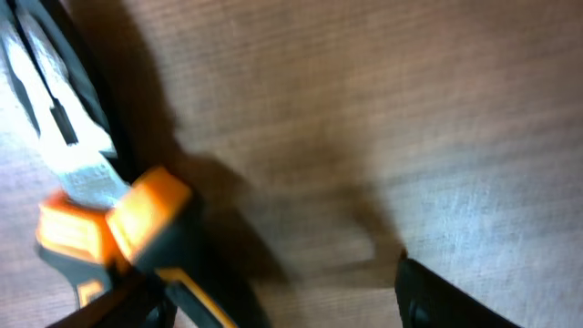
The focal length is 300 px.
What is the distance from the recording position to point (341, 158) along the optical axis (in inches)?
3.40

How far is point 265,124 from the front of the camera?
0.08 m

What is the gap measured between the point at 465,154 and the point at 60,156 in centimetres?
10.9

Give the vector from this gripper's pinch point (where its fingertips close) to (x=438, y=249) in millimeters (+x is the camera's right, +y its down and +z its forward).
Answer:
(49, -7, 1)

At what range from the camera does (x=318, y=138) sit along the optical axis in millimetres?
85

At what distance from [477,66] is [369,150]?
0.04 m

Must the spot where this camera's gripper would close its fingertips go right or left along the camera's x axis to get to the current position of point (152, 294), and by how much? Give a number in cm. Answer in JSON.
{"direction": "left", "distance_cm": 3.5}

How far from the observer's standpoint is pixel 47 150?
2.80 inches

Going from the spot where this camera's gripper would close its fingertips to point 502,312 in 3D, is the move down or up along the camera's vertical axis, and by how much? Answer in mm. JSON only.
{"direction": "down", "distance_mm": 18}

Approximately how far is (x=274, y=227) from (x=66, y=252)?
5.6 centimetres

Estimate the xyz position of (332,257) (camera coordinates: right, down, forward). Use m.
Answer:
(0.014, 0.031, 0.097)

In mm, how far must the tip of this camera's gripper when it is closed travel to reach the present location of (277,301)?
15

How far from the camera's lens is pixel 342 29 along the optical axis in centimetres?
7.6

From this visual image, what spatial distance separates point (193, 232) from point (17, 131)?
0.06m

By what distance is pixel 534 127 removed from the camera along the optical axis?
0.08 meters

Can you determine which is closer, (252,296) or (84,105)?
(84,105)

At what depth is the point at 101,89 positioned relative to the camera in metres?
0.07

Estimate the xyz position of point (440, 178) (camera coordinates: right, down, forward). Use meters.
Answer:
(0.046, 0.005, 0.089)

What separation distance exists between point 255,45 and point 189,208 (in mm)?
47

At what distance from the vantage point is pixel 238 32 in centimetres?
7.6

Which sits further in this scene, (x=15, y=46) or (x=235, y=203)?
(x=235, y=203)

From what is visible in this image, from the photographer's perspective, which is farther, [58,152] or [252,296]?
[252,296]

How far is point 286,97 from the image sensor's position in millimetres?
81

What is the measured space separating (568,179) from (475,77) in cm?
4.5

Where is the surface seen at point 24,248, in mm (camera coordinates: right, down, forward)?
(-86, 28, 95)
